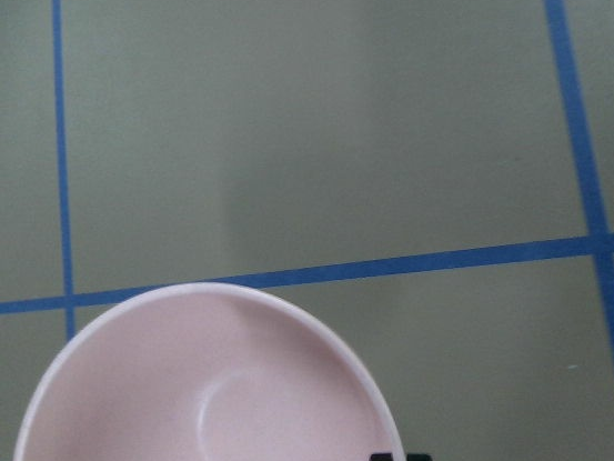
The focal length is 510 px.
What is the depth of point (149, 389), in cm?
19.2
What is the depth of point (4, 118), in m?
0.461
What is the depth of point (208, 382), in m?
0.200
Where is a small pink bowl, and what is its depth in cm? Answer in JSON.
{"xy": [198, 377], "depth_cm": 19.8}
